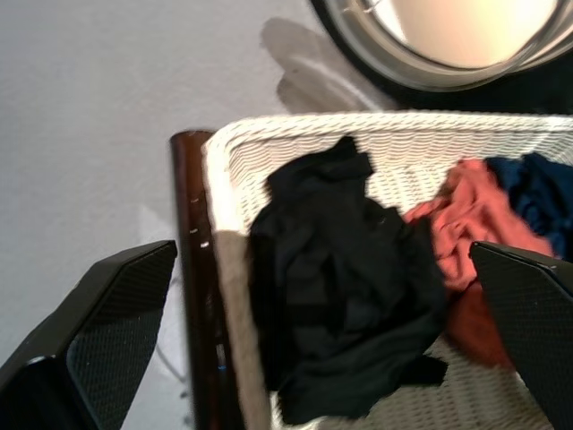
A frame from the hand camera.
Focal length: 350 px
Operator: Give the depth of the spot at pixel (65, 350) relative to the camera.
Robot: 6.0 centimetres
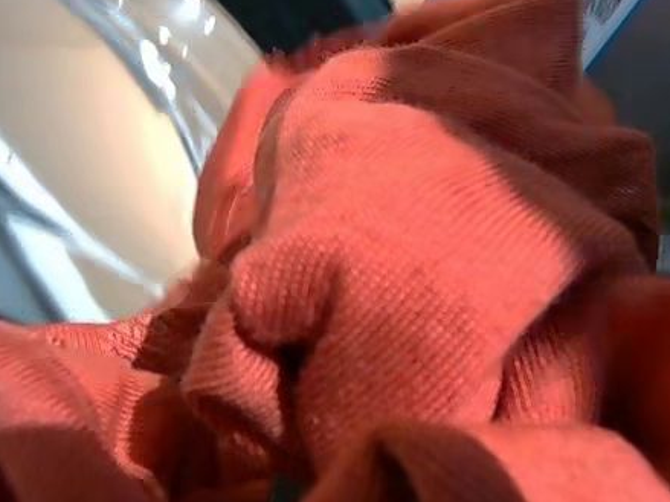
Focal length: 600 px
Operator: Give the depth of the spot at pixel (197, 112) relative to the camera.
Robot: 30.1 centimetres
